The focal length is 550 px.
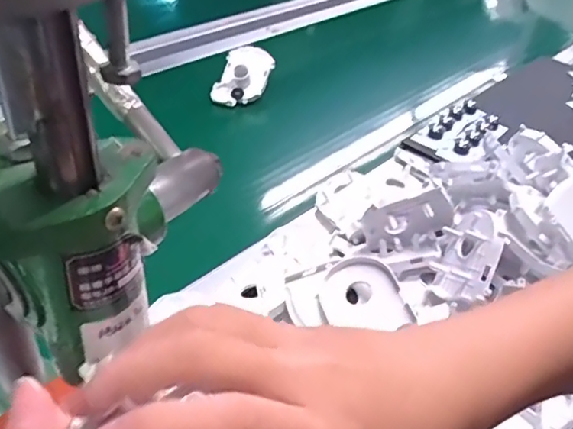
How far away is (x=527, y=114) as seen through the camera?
94.5 centimetres

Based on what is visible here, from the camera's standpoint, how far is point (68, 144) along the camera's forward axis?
18.5cm

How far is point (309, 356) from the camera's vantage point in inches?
7.40

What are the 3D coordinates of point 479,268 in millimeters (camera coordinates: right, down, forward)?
(156, 43, 446)

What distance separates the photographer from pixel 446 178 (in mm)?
555

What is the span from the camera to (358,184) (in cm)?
61.4

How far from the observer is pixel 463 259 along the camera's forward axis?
469 millimetres

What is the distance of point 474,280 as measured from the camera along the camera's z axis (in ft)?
1.471

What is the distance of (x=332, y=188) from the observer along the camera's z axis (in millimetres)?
625

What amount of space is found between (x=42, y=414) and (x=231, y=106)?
673mm

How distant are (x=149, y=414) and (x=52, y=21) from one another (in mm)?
116

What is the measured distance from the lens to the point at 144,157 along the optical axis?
0.721ft

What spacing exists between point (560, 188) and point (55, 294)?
16.03 inches

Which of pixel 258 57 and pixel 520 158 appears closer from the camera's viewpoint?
pixel 520 158

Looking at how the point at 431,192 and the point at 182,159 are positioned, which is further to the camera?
the point at 431,192

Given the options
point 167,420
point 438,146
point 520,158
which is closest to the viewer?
point 167,420

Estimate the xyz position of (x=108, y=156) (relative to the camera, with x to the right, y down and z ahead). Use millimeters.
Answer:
(-70, -23, 217)

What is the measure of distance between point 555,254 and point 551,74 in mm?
629

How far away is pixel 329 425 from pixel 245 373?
0.030 m

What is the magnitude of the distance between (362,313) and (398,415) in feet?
0.893

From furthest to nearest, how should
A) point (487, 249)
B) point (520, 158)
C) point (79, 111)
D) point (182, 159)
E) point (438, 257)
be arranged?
1. point (520, 158)
2. point (438, 257)
3. point (487, 249)
4. point (182, 159)
5. point (79, 111)

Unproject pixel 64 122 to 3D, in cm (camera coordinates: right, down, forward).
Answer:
(-7.2, -3.0, 18.0)

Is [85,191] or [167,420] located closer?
[167,420]
